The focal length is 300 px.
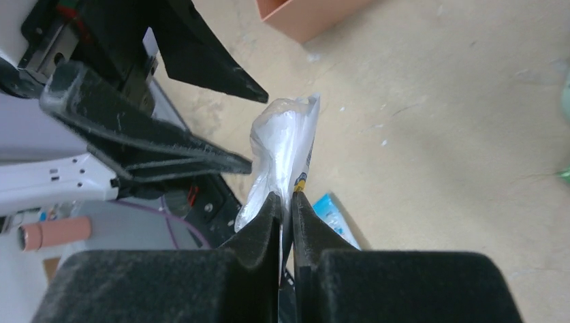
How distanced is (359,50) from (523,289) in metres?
0.314

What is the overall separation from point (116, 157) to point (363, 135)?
0.283 metres

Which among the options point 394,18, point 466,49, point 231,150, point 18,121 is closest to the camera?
point 466,49

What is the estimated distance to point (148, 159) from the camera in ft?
0.601

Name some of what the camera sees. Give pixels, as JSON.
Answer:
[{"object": "clear plastic bag", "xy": [281, 144]}]

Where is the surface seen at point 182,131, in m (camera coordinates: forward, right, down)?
(0.168, -0.058, -0.017)

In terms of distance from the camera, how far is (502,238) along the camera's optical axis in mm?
289

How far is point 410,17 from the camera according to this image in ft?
1.111

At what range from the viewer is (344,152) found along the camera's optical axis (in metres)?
0.386

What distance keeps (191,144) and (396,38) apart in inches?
11.41

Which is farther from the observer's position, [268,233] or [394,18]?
[394,18]

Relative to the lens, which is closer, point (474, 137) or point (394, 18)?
point (474, 137)

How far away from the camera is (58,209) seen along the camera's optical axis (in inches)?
34.06

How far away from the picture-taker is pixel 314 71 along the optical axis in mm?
410

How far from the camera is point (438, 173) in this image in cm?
32.2

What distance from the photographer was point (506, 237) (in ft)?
0.942

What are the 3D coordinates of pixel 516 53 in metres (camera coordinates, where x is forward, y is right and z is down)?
(0.283, 0.226, -0.105)

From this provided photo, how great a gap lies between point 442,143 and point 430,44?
0.111 meters
